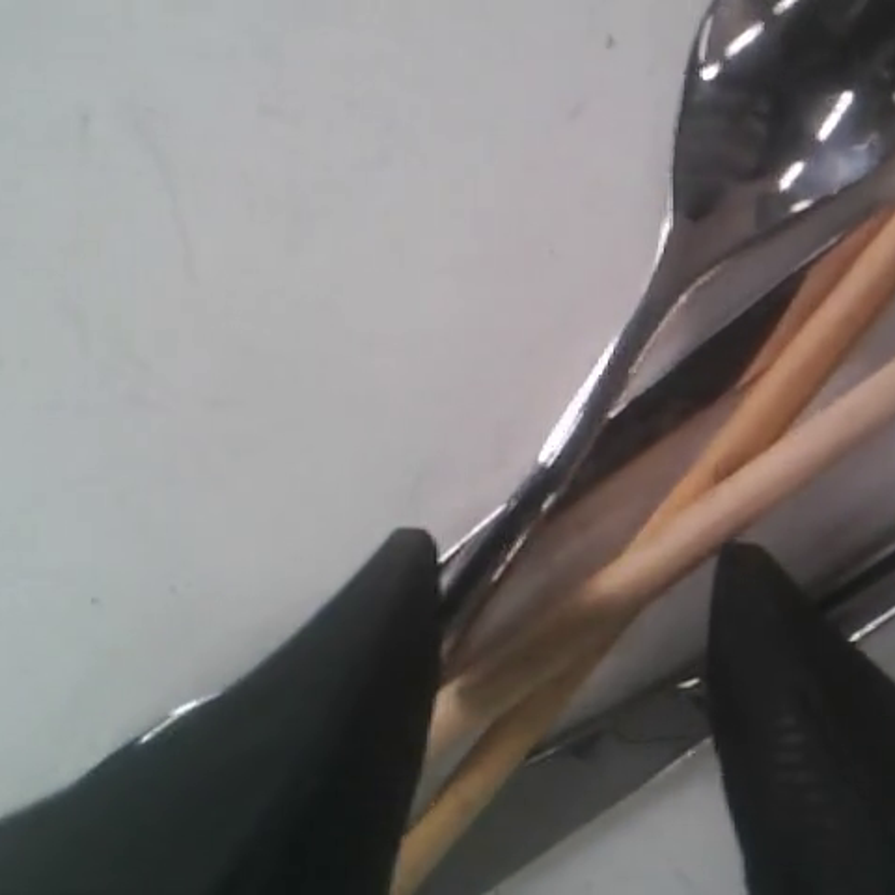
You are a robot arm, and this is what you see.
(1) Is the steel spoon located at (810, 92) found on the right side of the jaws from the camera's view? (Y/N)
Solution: Y
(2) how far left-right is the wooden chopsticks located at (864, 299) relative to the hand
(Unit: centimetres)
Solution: Roughly 3.6 cm right.
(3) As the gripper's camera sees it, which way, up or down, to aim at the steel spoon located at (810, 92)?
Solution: Nudge it up.
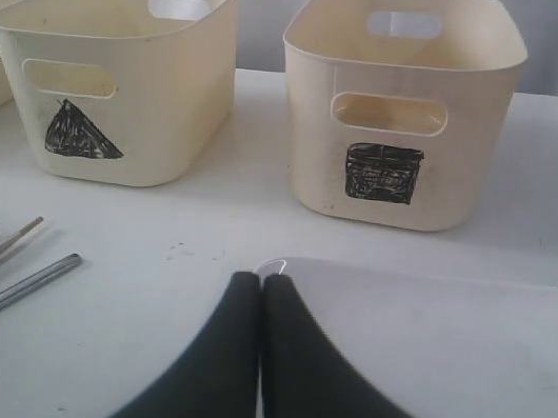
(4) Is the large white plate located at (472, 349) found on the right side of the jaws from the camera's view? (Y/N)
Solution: Y
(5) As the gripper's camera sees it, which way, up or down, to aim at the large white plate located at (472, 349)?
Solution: Nudge it down.
